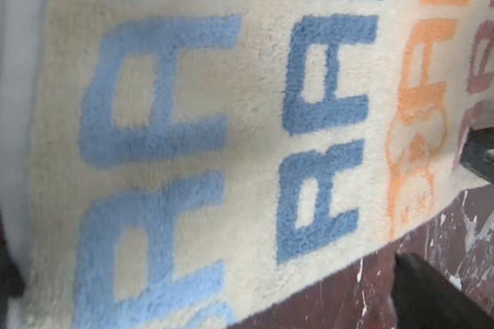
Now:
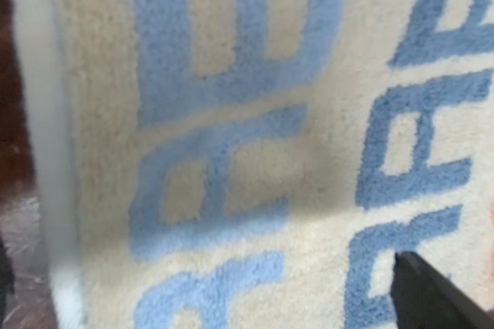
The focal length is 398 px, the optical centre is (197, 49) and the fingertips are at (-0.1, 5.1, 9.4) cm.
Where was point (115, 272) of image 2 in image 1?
[63, 173]
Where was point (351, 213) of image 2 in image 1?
[279, 137]
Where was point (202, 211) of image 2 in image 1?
[151, 117]
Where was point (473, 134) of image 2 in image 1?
[367, 73]
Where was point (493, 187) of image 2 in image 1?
[385, 127]
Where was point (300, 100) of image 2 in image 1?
[237, 9]
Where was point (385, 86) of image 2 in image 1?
[301, 12]
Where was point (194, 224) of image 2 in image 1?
[143, 130]
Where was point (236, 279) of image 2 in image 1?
[182, 198]
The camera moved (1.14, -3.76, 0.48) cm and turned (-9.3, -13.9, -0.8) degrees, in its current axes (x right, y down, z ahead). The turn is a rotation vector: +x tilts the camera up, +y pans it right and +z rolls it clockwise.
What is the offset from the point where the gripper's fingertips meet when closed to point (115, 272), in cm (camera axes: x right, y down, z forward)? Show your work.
Match in image 1: (63, 173)
Lens distortion: small
With the camera's turn undone = (63, 173) rotated by (9.3, 13.9, 0.8) degrees = (166, 99)
Disparity in y = 99 - 272 = -173 px
Pixels from centre = 99 - 49 = 50 px
Depth = (focal length * move down - pixels from centre * move ahead) / disparity = (398 * (-3.76) - 50 * 0.48) / (-173) = (-1496.48 - 24) / (-173) = -1520.48 / (-173) = 8.8 cm
Right of the camera ≈ -1.8 cm
Down from the camera ≈ 4.6 cm
Offset = (right, down, depth) - fingertips = (-1.8, 4.6, 8.8) - (-0.1, 5.1, 9.4) = (-1.7, -0.5, -0.6) cm
Between the fingers? yes
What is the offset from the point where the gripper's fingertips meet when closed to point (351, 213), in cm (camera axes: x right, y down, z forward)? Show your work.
Match in image 1: (279, 137)
Lens distortion: small
With the camera's turn undone = (279, 137) rotated by (9.3, 13.9, 0.8) degrees = (383, 77)
Disparity in y = 77 - 213 = -136 px
Pixels from centre = 77 - 49 = 28 px
Depth = (focal length * move down - pixels from centre * move ahead) / disparity = (398 * (-3.76) - 28 * 0.48) / (-136) = (-1496.48 - 13.44) / (-136) = -1509.92 / (-136) = 11.1 cm
Right of the camera ≈ 4.3 cm
Down from the camera ≈ 4.3 cm
Offset = (right, down, depth) - fingertips = (4.3, 4.3, 11.1) - (-0.1, 5.1, 9.4) = (4.4, -0.8, 1.7) cm
Between the fingers? no
